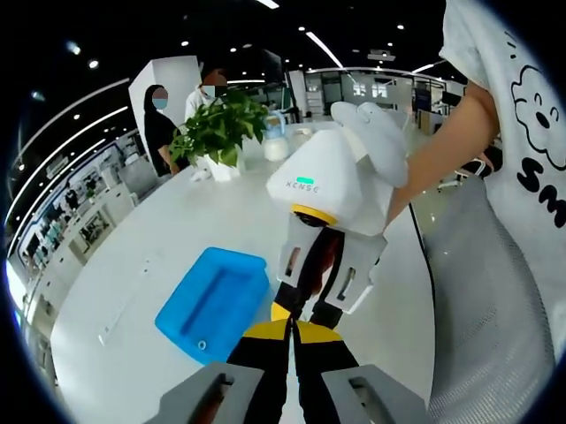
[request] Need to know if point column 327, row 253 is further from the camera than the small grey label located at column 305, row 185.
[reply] yes
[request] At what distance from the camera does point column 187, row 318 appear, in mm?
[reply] Roughly 248 millimetres from the viewpoint.
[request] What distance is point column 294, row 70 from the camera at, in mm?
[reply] Its depth is about 3740 millimetres.
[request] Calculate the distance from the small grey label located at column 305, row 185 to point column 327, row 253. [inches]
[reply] I get 3.5 inches.
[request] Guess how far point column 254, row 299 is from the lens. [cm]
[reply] Approximately 25.6 centimetres.
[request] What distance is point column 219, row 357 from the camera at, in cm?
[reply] Its depth is about 17.5 centimetres.
